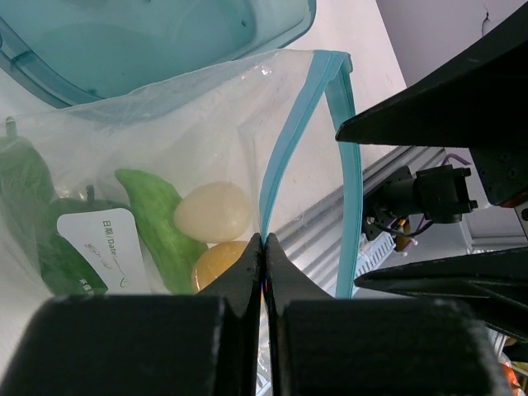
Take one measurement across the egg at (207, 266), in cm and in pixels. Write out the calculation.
Physical span ≈ 5.0 cm
Edge pixels: (191, 281), (238, 241)
Apparent span = √((238 - 191)² + (281 - 241)²) = 62 px
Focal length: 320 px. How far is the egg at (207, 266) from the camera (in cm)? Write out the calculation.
Distance from the camera = focal length × physical span / apparent span = 320 × 5.0 / 62 = 25.8 cm
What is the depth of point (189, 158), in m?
0.341
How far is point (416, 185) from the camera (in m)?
0.524
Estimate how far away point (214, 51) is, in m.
0.398
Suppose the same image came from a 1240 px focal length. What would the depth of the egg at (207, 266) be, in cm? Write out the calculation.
Distance from the camera = focal length × physical span / apparent span = 1240 × 5.0 / 62 = 100.0 cm
